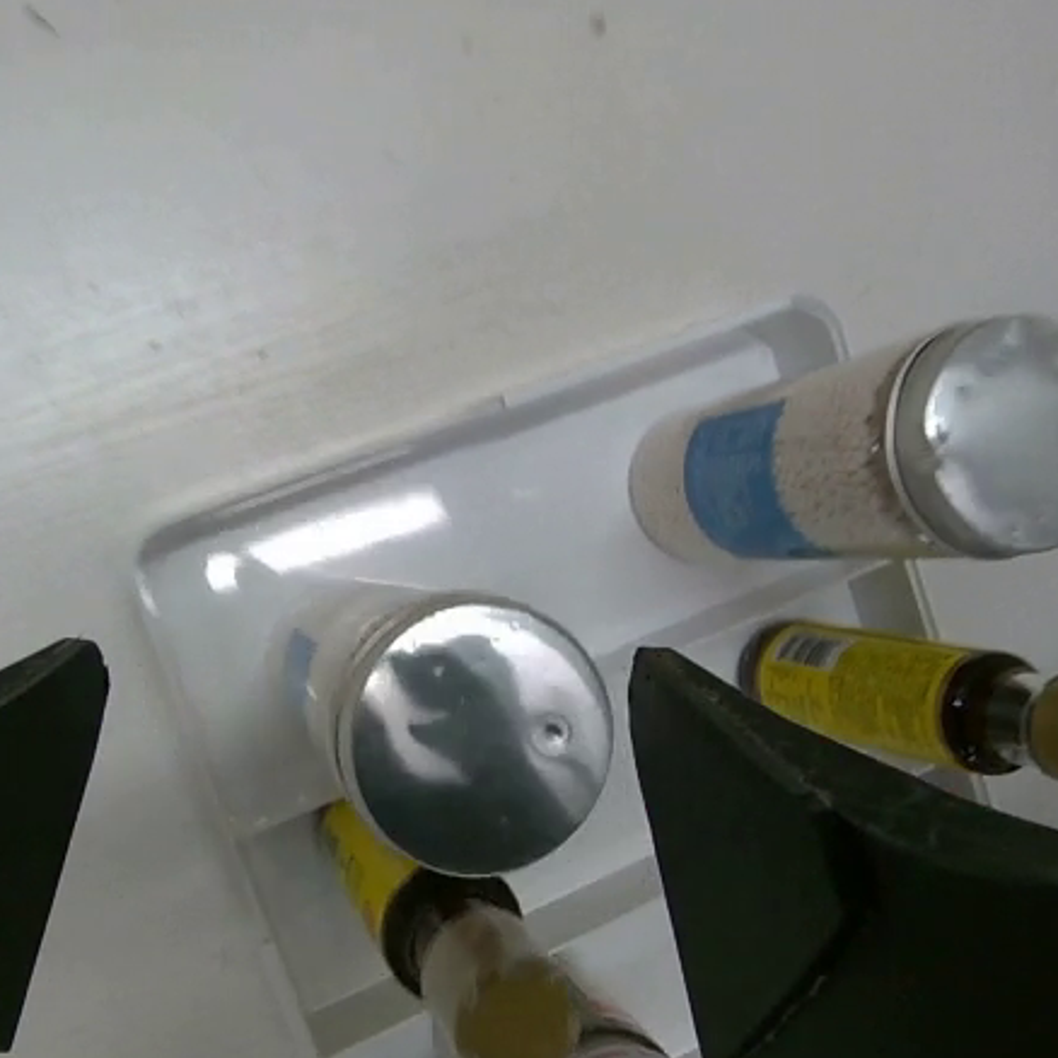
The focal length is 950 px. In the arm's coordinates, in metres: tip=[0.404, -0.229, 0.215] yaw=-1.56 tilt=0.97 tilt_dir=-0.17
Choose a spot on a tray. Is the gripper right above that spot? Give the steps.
Tray: at (184, 602)
Spot straight below the gripper: (244, 639)
Gap right in the image ≈ -0.021 m
Gap up in the image ≈ 0.013 m
Image right, in the arm's axes = (cos(yaw), sin(yaw)) = (cos(-1.56), sin(-1.56)) = (0.011, -1.000)
Image up, in the arm's axes = (-sin(yaw), cos(yaw)) = (1.000, 0.011)
Move = gap right × image right + gap up × image up = -0.021 × (0.011, -1.000) + 0.013 × (1.000, 0.011) = (0.013, 0.021) m
Target = tip + move = (0.404, -0.229) + (0.013, 0.021) = (0.417, -0.208) m
Distance to move = √(0.013² + 0.021²) = 0.025 m
Lined up (within 0.02 m)? 0.025 ≥ 0.02, so no
